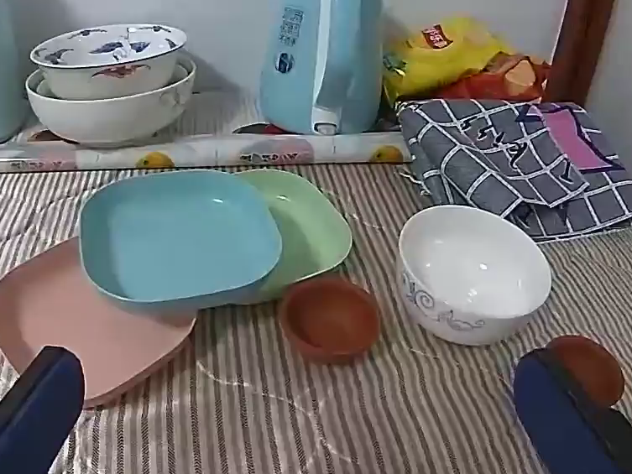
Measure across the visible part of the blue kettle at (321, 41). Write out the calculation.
Real span: about 12.3 cm
Edges: (271, 38), (381, 46)
Apparent span = sqrt((381 - 271)^2 + (46 - 38)^2) = 110 px
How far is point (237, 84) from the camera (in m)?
0.693
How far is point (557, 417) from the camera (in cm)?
8.5
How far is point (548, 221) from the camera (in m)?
0.499
